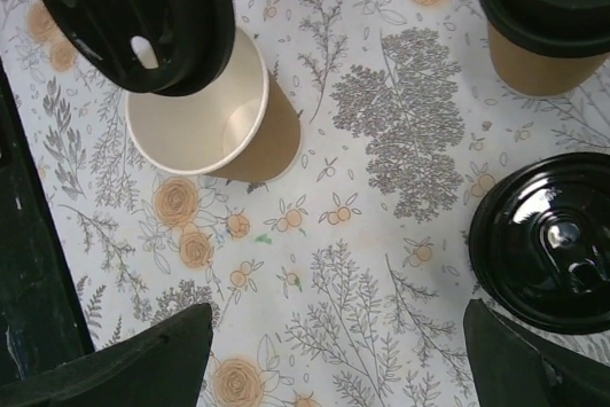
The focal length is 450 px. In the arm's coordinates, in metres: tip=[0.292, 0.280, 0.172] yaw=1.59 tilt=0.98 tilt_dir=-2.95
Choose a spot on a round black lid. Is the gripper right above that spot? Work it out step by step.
Round black lid: pixel (575, 239)
Going straight down, the gripper lands at: (399, 305)
Gap right in the picture ~ 0.098 m
Gap up in the picture ~ 0.035 m
Picture right, in the arm's axes = (cos(yaw), sin(yaw)) = (cos(1.59), sin(1.59)) = (-0.019, 1.000)
Picture up, in the arm's axes = (-sin(yaw), cos(yaw)) = (-1.000, -0.019)
Move = gap right * picture right + gap up * picture up = 0.098 * (-0.019, 1.000) + 0.035 * (-1.000, -0.019) = (-0.037, 0.097) m
Target = tip + move = (0.292, 0.280) + (-0.037, 0.097) = (0.255, 0.377) m
Length of the move = sqrt((-0.037)**2 + 0.097**2) = 0.104 m
Lined up (within 0.02 m)? 0.104 >= 0.02, so no
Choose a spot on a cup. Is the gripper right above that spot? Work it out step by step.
Cup: pixel (235, 130)
Going straight down, the gripper lands at: (399, 305)
Gap right in the picture ~ -0.119 m
Gap up in the picture ~ 0.128 m
Picture right, in the arm's axes = (cos(yaw), sin(yaw)) = (cos(1.59), sin(1.59)) = (-0.019, 1.000)
Picture up, in the arm's axes = (-sin(yaw), cos(yaw)) = (-1.000, -0.019)
Move = gap right * picture right + gap up * picture up = -0.119 * (-0.019, 1.000) + 0.128 * (-1.000, -0.019) = (-0.126, -0.121) m
Target = tip + move = (0.292, 0.280) + (-0.126, -0.121) = (0.166, 0.159) m
Length of the move = sqrt((-0.126)**2 + (-0.121)**2) = 0.175 m
Lined up (within 0.02 m)? 0.175 >= 0.02, so no
